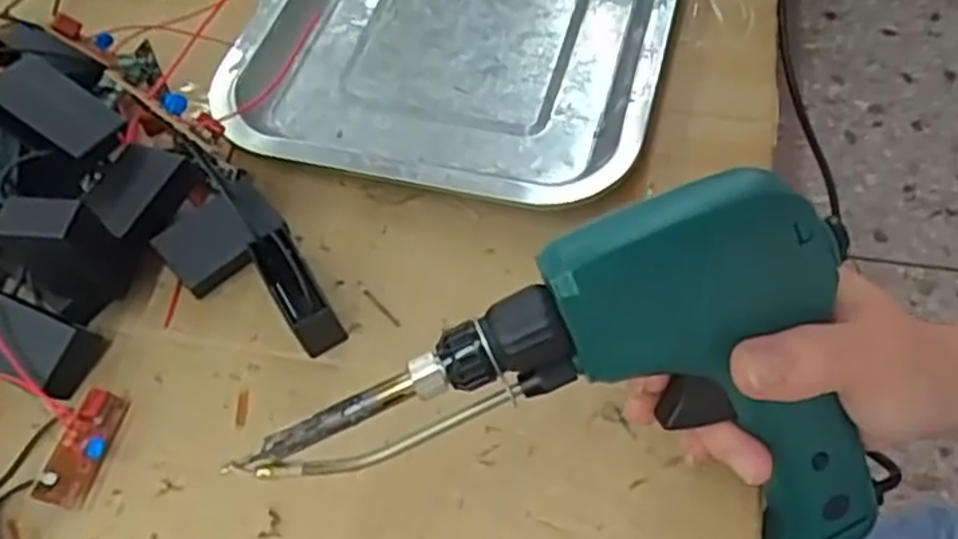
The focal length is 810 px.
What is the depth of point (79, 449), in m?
0.30
